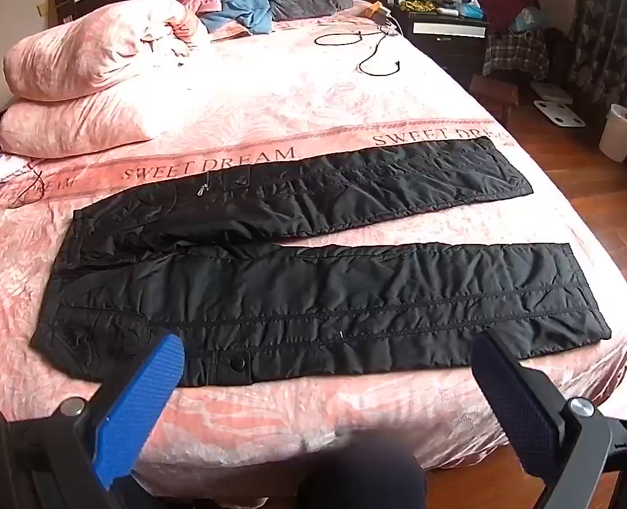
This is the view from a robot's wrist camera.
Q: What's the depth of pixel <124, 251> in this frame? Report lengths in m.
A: about 0.569 metres
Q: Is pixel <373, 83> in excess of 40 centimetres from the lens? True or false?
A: true
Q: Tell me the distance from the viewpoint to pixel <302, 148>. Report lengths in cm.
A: about 74.3 centimetres
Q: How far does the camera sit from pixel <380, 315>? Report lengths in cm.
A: about 46.8 centimetres
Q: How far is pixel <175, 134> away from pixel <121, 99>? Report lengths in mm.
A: about 190 millimetres
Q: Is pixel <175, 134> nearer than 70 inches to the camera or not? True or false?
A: true
